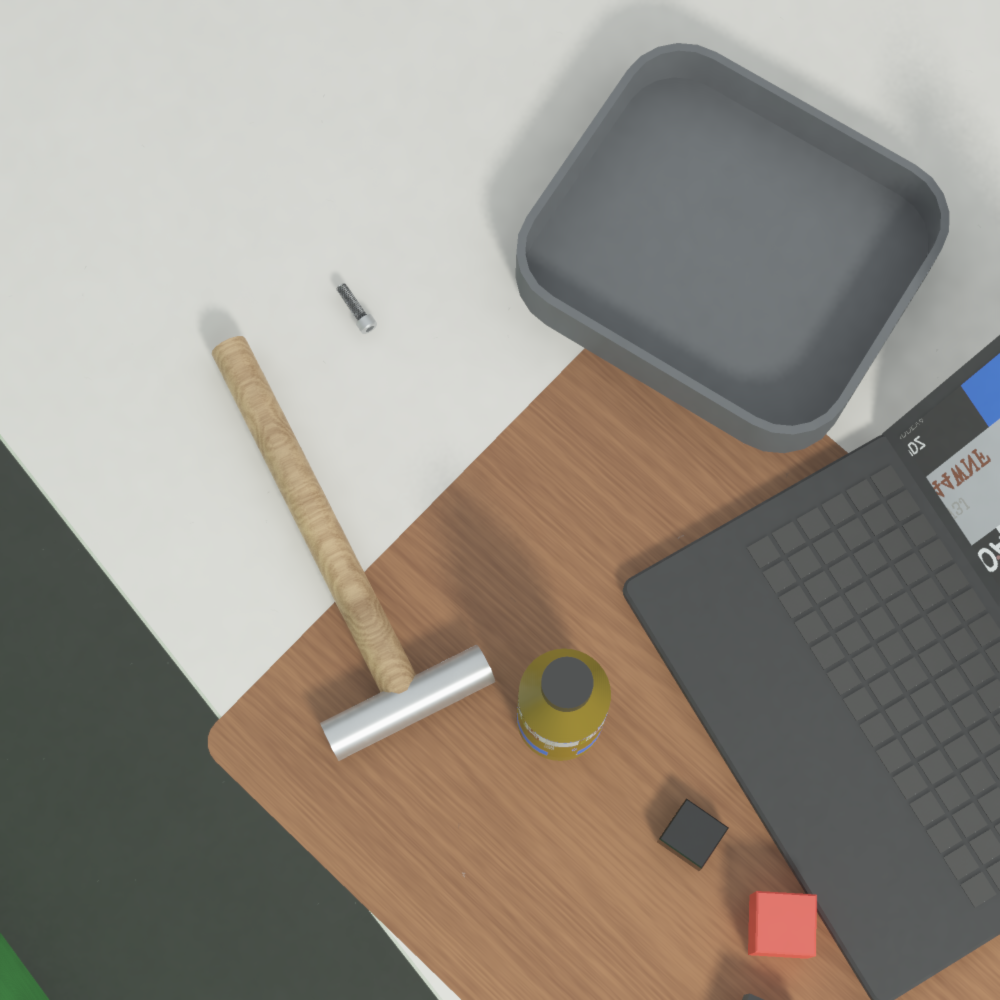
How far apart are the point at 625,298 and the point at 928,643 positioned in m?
0.303

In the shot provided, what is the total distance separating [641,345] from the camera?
1300 millimetres

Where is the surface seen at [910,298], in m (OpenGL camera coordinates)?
(0.268, 0.132, -1.270)

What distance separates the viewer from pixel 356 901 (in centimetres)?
187.3

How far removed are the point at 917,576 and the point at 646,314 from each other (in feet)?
0.819

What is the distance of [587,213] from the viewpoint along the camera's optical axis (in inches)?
52.19

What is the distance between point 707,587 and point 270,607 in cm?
28.1

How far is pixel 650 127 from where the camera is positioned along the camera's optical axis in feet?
4.408

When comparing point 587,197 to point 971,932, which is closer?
point 971,932

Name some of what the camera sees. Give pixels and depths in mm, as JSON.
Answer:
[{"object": "hammer", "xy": [344, 577], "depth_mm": 1232}, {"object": "cube", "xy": [782, 924], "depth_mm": 1165}]

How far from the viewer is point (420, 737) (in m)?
1.231

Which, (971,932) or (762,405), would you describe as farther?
(762,405)

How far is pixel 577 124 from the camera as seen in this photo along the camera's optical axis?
1347 mm

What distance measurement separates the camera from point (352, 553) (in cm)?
124.3

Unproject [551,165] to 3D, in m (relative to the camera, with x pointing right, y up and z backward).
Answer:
(0.035, 0.230, -1.339)

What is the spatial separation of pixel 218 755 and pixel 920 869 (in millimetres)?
443

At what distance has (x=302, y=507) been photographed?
49.04 inches

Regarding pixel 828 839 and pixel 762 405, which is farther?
pixel 762 405
